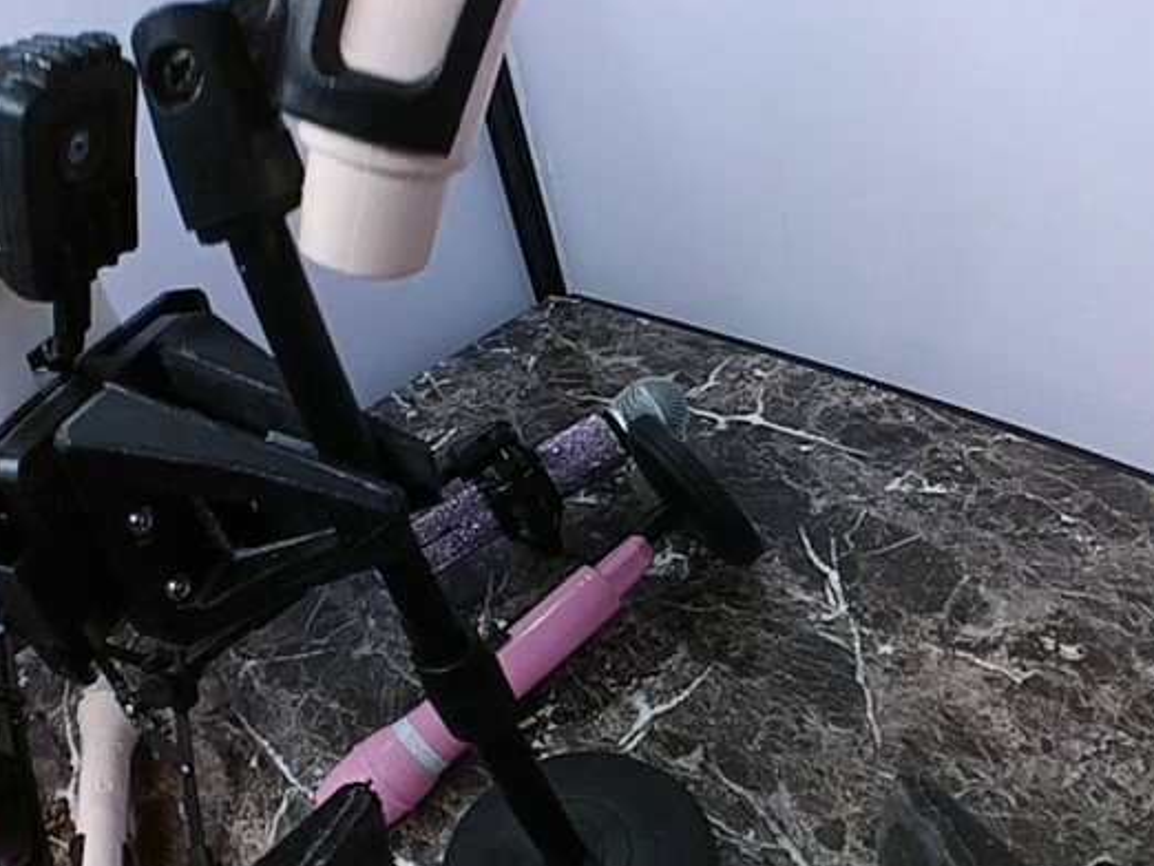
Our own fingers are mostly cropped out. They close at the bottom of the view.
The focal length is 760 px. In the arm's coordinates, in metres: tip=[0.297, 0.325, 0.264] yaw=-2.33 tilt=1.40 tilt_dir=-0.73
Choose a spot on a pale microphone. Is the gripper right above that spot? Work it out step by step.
Pale microphone: at (372, 199)
Where the gripper would land: below the picture
Gap right in the picture ≈ -0.031 m
Gap up in the picture ≈ 0.067 m
Picture right, in the arm's axes = (cos(yaw), sin(yaw)) = (cos(-2.33), sin(-2.33)) = (-0.688, -0.725)
Picture up, in the arm's axes = (-sin(yaw), cos(yaw)) = (0.725, -0.688)
Move = gap right × picture right + gap up × picture up = -0.031 × (-0.688, -0.725) + 0.067 × (0.725, -0.688) = (0.070, -0.024) m
Goal = tip + move = (0.297, 0.325) + (0.070, -0.024) = (0.367, 0.301) m
Distance to move = √(0.070² + (-0.024)²) = 0.074 m
Lined up (within 0.02 m)? 0.074 ≥ 0.02, so no
